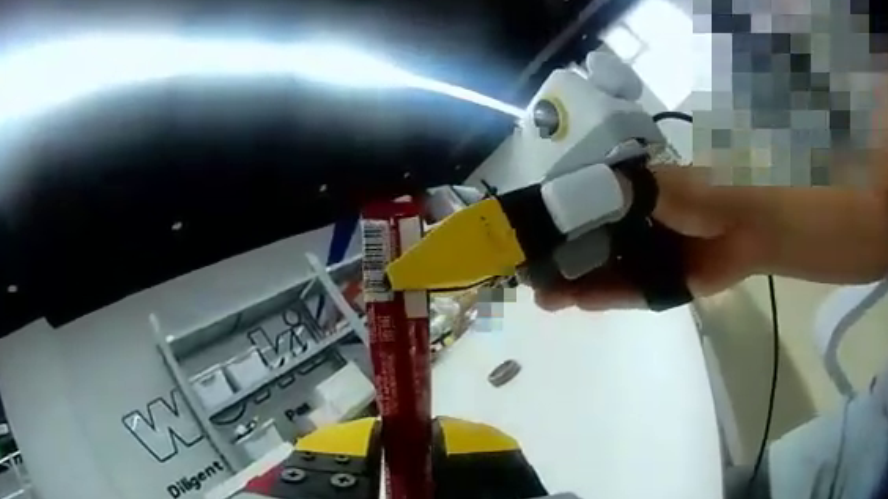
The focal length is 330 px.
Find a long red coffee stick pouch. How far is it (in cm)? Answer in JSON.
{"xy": [391, 224], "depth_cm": 12.8}
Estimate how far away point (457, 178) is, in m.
5.924
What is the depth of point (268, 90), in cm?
197.5
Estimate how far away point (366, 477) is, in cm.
7.0
